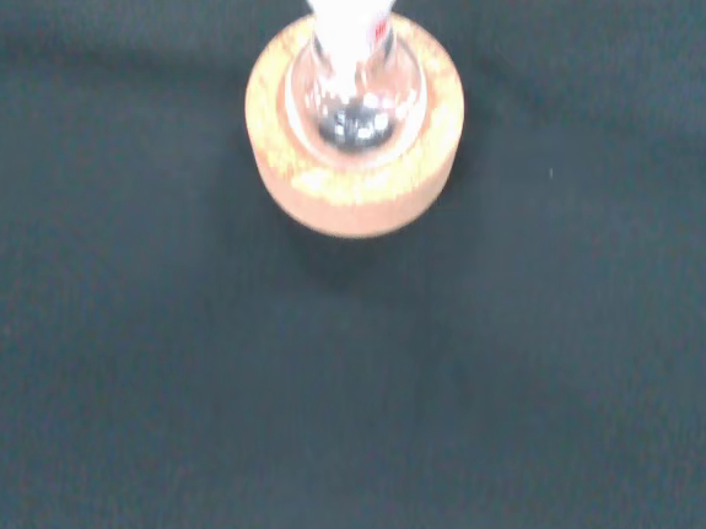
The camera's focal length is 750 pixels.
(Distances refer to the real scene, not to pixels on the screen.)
The vector from point (273, 93) to point (302, 217) has a length of 1.8 in.
Checking point (273, 93) against point (355, 14), the farther from the camera turns out to be point (273, 93).
Relative to the camera, point (543, 470) sits at a depth of 10.1 in.
The actual distance between point (664, 85) and point (607, 280) is close to 3.5 in.
The z-distance from the camera to point (302, 217) is 11.0 in.
